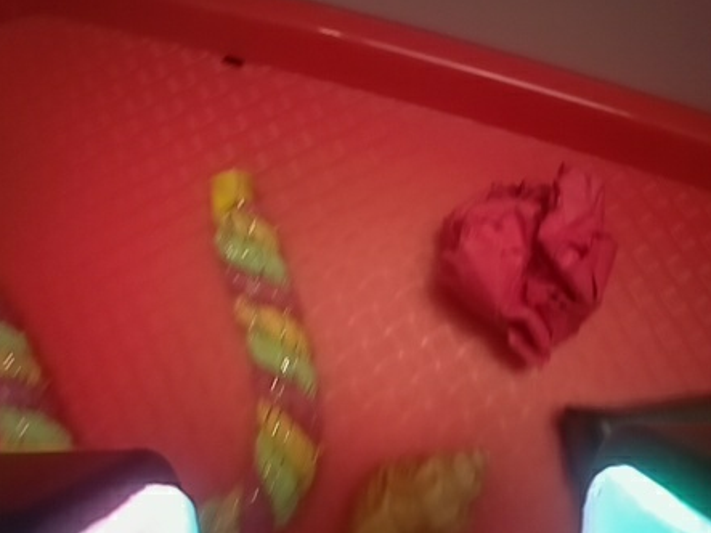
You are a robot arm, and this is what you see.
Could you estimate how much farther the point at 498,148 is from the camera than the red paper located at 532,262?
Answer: 4.2 cm
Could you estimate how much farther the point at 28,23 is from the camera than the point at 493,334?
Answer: 3.1 cm
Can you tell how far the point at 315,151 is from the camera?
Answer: 18.3 cm
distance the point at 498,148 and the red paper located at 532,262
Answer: 5.8 cm
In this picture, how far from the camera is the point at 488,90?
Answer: 18.1 cm
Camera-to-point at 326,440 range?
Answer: 15.8 cm
